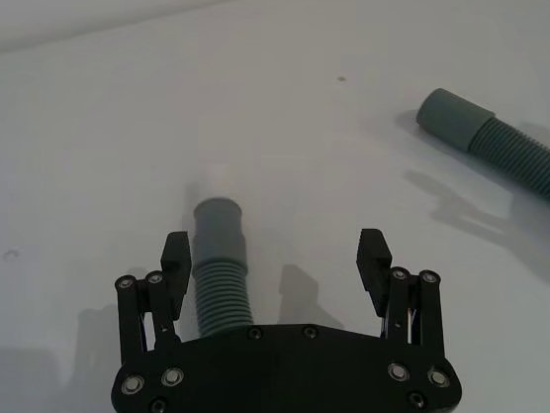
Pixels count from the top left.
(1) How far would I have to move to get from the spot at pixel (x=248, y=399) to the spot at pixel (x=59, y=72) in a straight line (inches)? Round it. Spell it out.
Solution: nine inches
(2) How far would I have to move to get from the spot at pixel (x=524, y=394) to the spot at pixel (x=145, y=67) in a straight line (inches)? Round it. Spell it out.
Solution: ten inches
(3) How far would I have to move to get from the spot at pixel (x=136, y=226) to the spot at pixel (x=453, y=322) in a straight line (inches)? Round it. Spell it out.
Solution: six inches
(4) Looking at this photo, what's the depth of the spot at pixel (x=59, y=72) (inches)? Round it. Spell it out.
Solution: nine inches
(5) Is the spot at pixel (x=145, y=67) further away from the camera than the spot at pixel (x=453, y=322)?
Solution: yes
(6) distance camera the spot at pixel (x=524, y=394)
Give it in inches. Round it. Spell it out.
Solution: six inches
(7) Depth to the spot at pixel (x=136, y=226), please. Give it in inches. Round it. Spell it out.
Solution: seven inches
